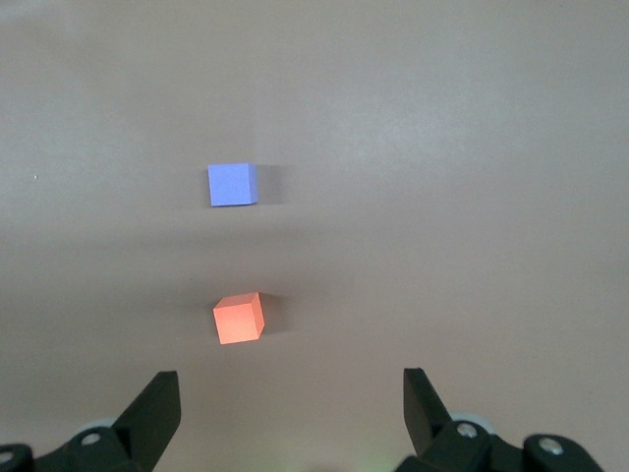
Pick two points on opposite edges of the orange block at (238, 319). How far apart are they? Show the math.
True size ≈ 7.1 cm
Edges: (235, 296), (242, 340)
Size in the image = √((242 - 235)² + (340 - 296)²) = 45 px
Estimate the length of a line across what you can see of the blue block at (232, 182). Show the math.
True size ≈ 5.9 cm
Edges: (231, 164), (234, 204)
Size in the image = √((234 - 231)² + (204 - 164)²) = 40 px
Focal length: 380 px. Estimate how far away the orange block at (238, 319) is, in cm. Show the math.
Depth = focal length · true size / size in the image = 380 · 7.1 / 45 = 60.0 cm
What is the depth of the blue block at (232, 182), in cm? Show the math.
Depth = focal length · true size / size in the image = 380 · 5.9 / 40 = 56.0 cm
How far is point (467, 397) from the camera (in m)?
0.67
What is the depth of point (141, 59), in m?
0.59
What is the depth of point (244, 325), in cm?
59.7
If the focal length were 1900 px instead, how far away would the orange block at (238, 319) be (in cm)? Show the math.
Depth = focal length · true size / size in the image = 1900 · 7.1 / 45 = 299.8 cm
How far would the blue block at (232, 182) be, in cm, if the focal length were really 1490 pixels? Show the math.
Depth = focal length · true size / size in the image = 1490 · 5.9 / 40 = 219.8 cm
